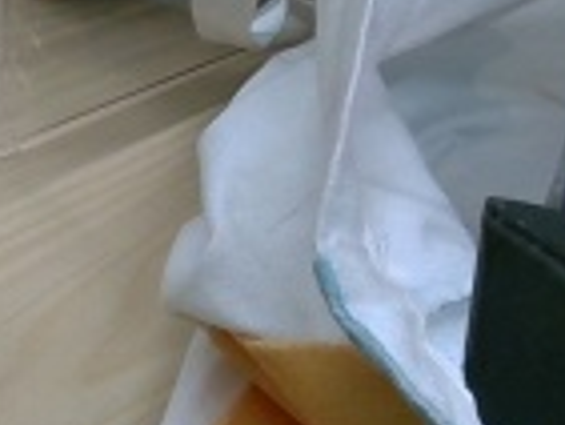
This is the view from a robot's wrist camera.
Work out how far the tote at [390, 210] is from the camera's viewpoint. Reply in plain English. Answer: The tote at [390, 210] sits about 18.7 cm away.
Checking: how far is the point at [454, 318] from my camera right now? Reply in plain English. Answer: Roughly 16.9 cm from the viewpoint.
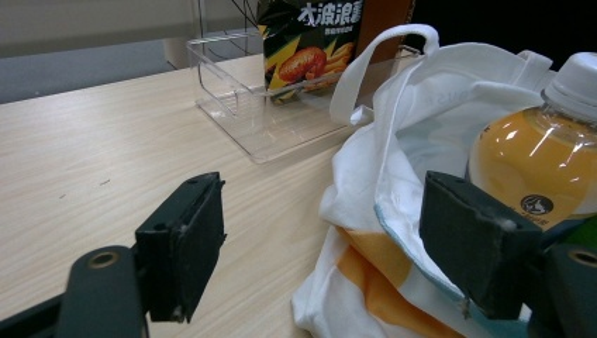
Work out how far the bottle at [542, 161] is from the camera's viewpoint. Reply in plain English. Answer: The bottle at [542, 161] sits about 13.1 cm away.
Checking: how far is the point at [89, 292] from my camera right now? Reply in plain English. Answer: Roughly 5.2 cm from the viewpoint.
